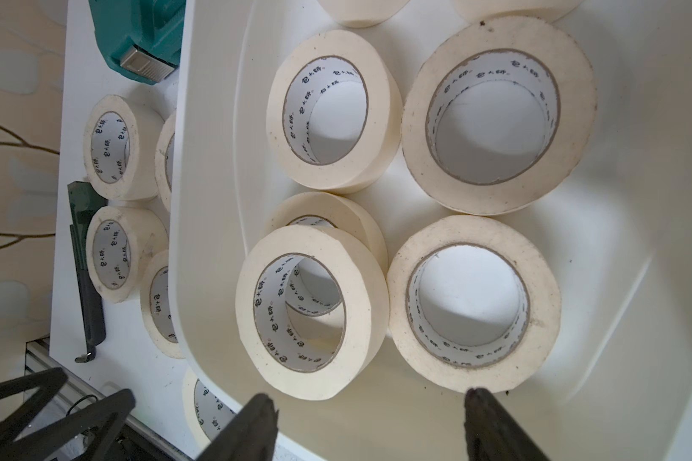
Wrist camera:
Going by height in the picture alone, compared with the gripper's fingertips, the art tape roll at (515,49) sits higher.
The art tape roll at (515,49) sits 21 centimeters from the gripper's fingertips.
